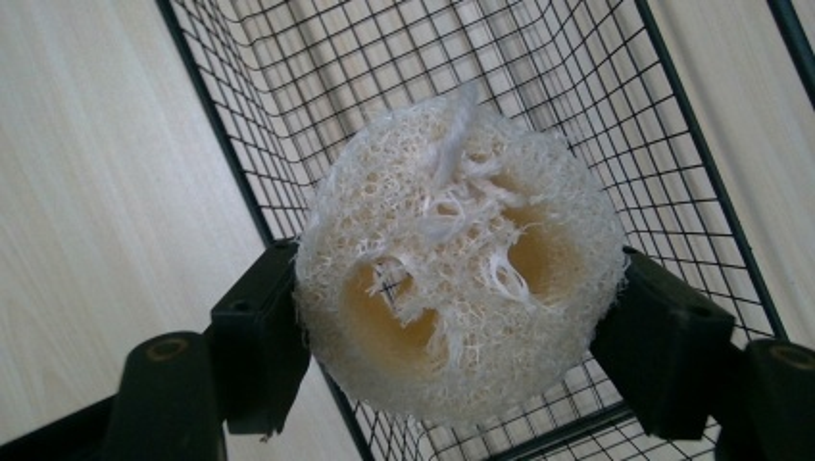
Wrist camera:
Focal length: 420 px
Horizontal move in the image needed to bring the basket near column 304, row 66 to the loofah sponge: right.
With the loofah sponge as reference, camera depth of the basket near column 304, row 66: farther.
Sliding the loofah sponge over to the basket near column 304, row 66 would move it in the image in this vertical direction: up.
